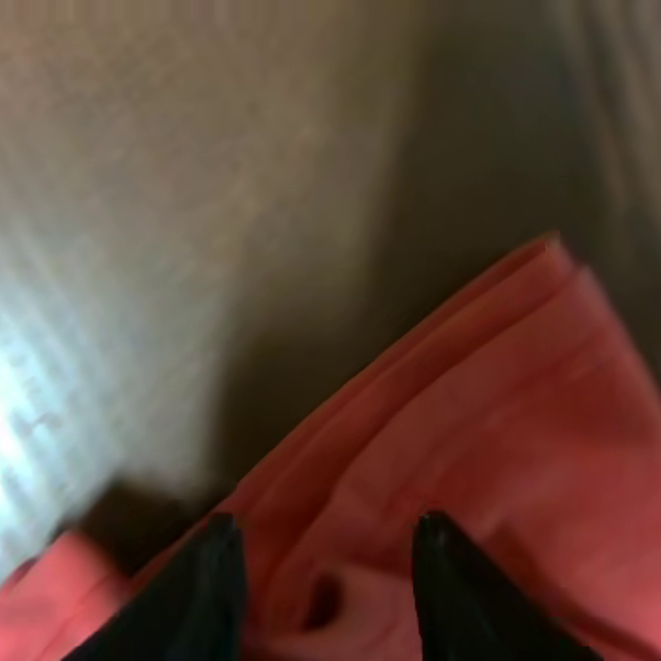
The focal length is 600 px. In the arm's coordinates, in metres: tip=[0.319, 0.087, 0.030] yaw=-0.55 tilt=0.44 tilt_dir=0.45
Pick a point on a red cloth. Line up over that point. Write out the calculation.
Red cloth: pixel (498, 425)
Where the gripper would land: (283, 468)
Offset right in the picture ≈ 0.049 m
Offset up in the picture ≈ 0.009 m
Picture right, in the arm's axes = (cos(yaw), sin(yaw)) = (cos(-0.55), sin(-0.55)) = (0.853, -0.523)
Picture up, in the arm's axes = (-sin(yaw), cos(yaw)) = (0.523, 0.853)
Move = offset right · picture right + offset up · picture up = 0.049 · (0.853, -0.523) + 0.009 · (0.523, 0.853) = (0.047, -0.018) m
New position = tip + move = (0.319, 0.087) + (0.047, -0.018) = (0.366, 0.069) m
Distance to move = √(0.047² + (-0.018)²) = 0.050 m
Already lined up (within 0.02 m)? 0.050 ≥ 0.02, so no
